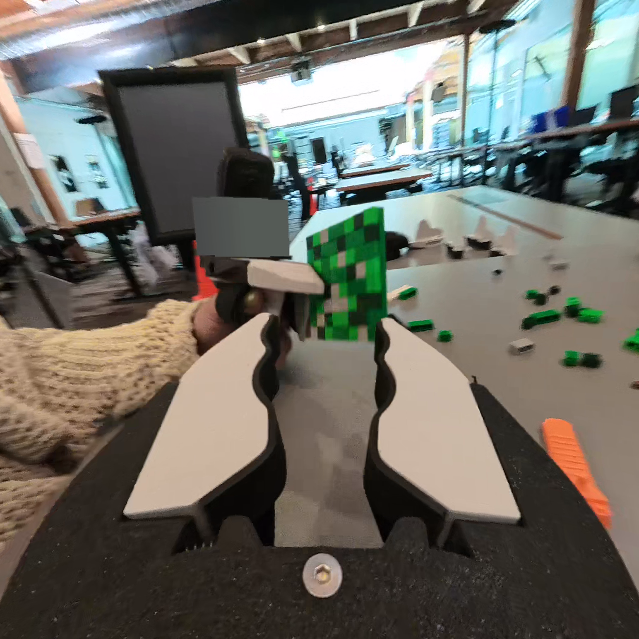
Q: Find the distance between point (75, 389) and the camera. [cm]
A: About 27.6 cm
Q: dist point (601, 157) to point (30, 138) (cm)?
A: About 714.2 cm
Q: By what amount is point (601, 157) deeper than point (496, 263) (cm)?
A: About 350.6 cm
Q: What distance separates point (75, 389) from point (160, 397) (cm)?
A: About 25.2 cm
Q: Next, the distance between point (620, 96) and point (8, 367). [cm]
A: About 497.6 cm
